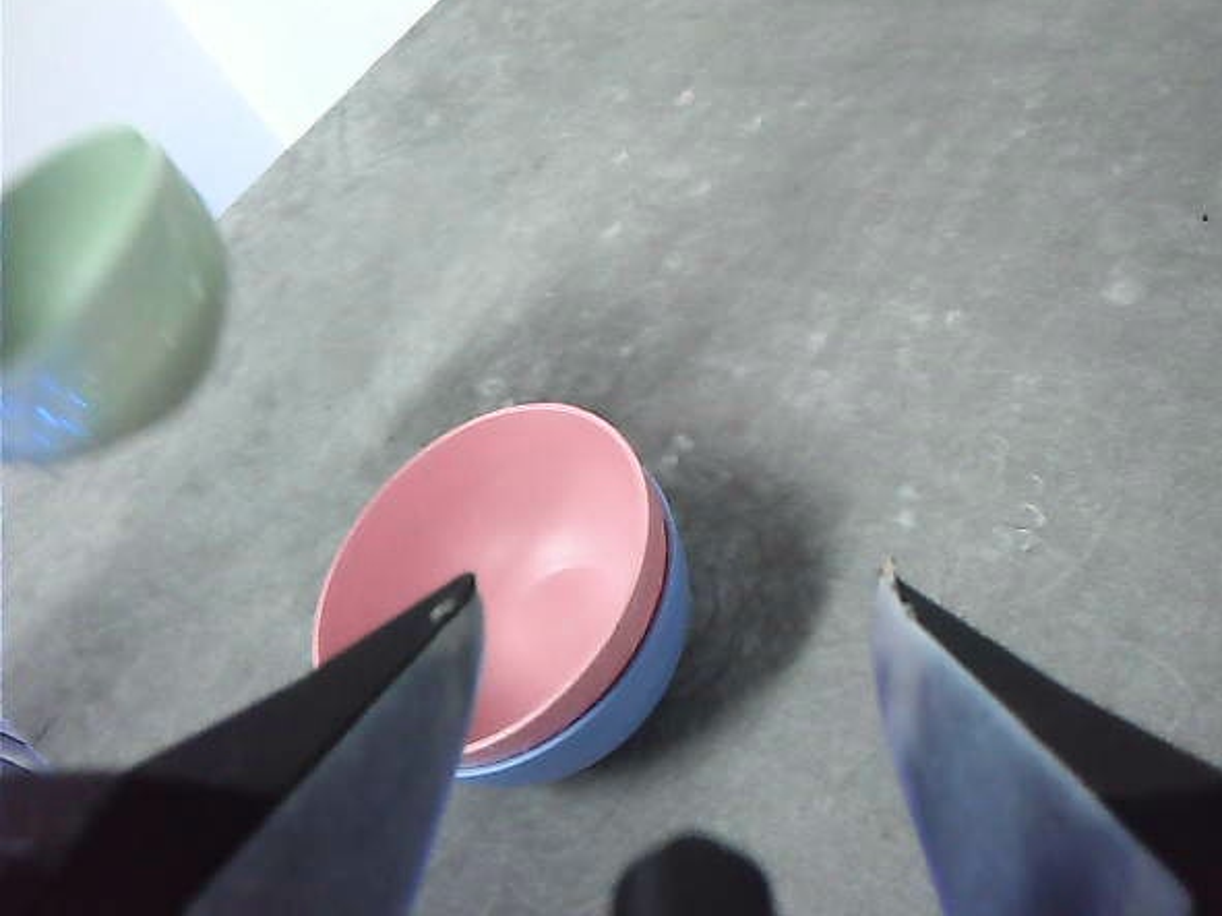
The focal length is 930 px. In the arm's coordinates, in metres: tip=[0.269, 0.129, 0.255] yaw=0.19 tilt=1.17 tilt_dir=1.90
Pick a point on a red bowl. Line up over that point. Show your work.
Red bowl: at (530, 497)
Where the gripper would land: below the picture
Error right in the picture ≈ -0.130 m
Error up in the picture ≈ 0.196 m
Picture right, in the arm's axes = (cos(yaw), sin(yaw)) = (cos(0.19), sin(0.19)) = (0.982, 0.189)
Picture up, in the arm's axes = (-sin(yaw), cos(yaw)) = (-0.189, 0.982)
Move = error right × picture right + error up × picture up = -0.130 × (0.982, 0.189) + 0.196 × (-0.189, 0.982) = (-0.165, 0.168) m
New position = tip + move = (0.269, 0.129) + (-0.165, 0.168) = (0.104, 0.297) m
Distance to move = √((-0.165)² + 0.168²) = 0.235 m
Already lined up (within 0.02 m)? 0.235 ≥ 0.02, so no
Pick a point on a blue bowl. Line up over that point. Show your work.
Blue bowl: at (600, 730)
Where the gripper would land: below the picture
Error right in the picture ≈ -0.089 m
Error up in the picture ≈ 0.078 m
Picture right, in the arm's axes = (cos(yaw), sin(yaw)) = (cos(0.19), sin(0.19)) = (0.982, 0.189)
Picture up, in the arm's axes = (-sin(yaw), cos(yaw)) = (-0.189, 0.982)
Move = error right × picture right + error up × picture up = -0.089 × (0.982, 0.189) + 0.078 × (-0.189, 0.982) = (-0.102, 0.060) m
New position = tip + move = (0.269, 0.129) + (-0.102, 0.060) = (0.167, 0.189) m
Distance to move = √((-0.102)² + 0.060²) = 0.118 m
Already lined up (within 0.02 m)? 0.118 ≥ 0.02, so no
